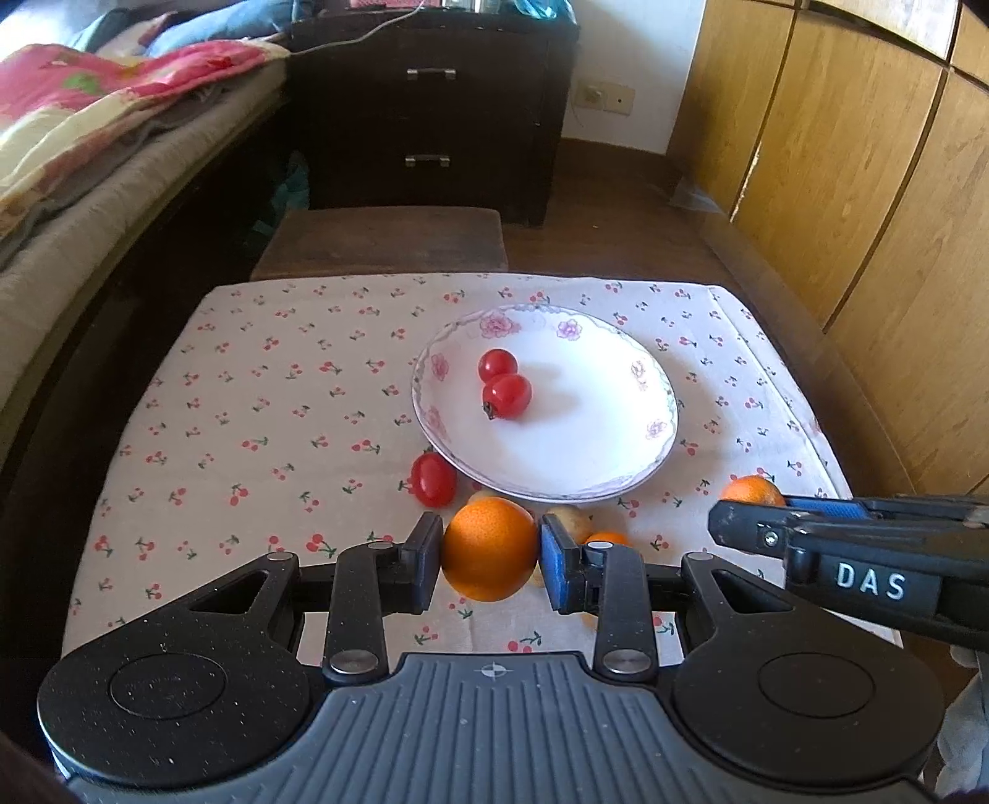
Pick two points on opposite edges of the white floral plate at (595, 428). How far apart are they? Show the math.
Physical span: about 18.2 cm
Edges: (412, 377), (675, 430)
Apparent span = sqrt((675 - 412)^2 + (430 - 377)^2) = 268 px
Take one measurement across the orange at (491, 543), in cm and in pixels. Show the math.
Physical span: about 3.3 cm
Edges: (469, 597), (510, 501)
Apparent span = sqrt((510 - 469)^2 + (597 - 501)^2) = 104 px
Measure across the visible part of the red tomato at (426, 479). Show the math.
Physical span: about 2.7 cm
Edges: (411, 479), (456, 479)
Apparent span = 456 - 411 = 45 px
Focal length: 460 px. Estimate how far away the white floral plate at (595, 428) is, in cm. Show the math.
Depth = focal length * physical span / apparent span = 460 * 18.2 / 268 = 31.2 cm
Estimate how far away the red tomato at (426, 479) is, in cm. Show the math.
Depth = focal length * physical span / apparent span = 460 * 2.7 / 45 = 27.6 cm
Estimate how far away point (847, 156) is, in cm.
55.4
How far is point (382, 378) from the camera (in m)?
0.353
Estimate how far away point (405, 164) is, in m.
0.855
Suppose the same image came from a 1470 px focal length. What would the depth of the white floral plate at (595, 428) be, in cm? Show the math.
Depth = focal length * physical span / apparent span = 1470 * 18.2 / 268 = 99.8 cm
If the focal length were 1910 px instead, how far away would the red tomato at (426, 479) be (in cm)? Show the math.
Depth = focal length * physical span / apparent span = 1910 * 2.7 / 45 = 114.6 cm
